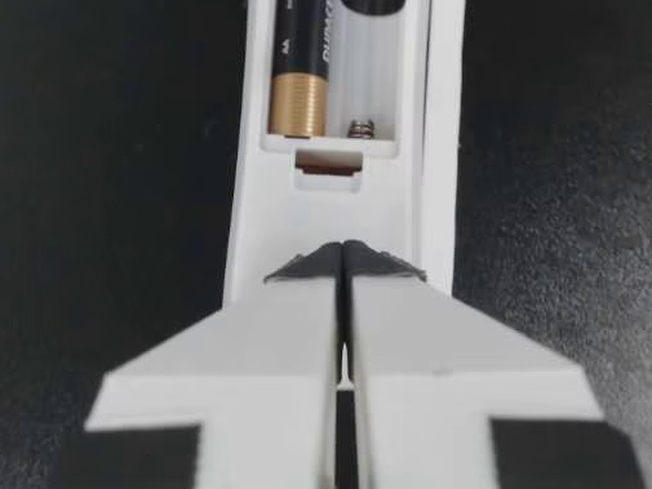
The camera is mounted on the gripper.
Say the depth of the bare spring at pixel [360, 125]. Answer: 19.4cm
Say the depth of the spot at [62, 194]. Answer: 22.2cm
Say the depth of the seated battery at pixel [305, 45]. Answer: 19.1cm
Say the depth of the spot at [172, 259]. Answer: 21.8cm
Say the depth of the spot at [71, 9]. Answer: 23.0cm
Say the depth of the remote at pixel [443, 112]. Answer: 20.9cm
